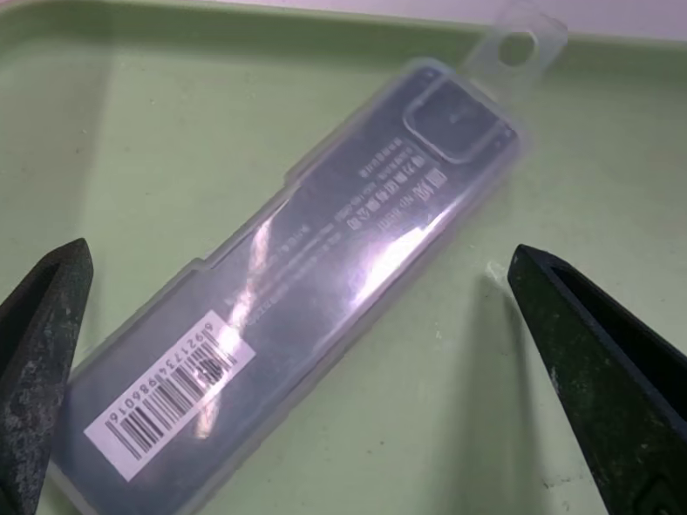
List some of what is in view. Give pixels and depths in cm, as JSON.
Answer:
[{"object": "white barcode sticker", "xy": [170, 396], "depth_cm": 10.5}]

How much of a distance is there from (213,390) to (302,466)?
27 mm

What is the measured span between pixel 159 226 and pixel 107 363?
1.56 inches

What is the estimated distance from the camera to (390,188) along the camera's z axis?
0.13 metres

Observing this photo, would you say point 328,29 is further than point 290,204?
Yes

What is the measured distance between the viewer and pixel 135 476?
0.326ft

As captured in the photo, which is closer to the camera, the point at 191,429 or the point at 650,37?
the point at 191,429

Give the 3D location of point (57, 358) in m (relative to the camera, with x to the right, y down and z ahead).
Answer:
(-0.051, 0.018, 0.094)

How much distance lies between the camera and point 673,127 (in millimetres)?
165

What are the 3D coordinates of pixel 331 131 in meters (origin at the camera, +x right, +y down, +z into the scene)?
(-0.004, -0.033, 0.148)

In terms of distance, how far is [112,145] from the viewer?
137 mm

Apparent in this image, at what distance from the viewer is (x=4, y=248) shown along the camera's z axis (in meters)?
0.12

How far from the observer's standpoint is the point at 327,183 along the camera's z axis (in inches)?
4.97

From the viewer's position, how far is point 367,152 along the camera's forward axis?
13.1 centimetres

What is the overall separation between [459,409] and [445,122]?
0.07 m

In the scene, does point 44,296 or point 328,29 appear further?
point 328,29

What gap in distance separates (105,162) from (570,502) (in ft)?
0.43

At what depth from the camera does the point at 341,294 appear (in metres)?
0.12
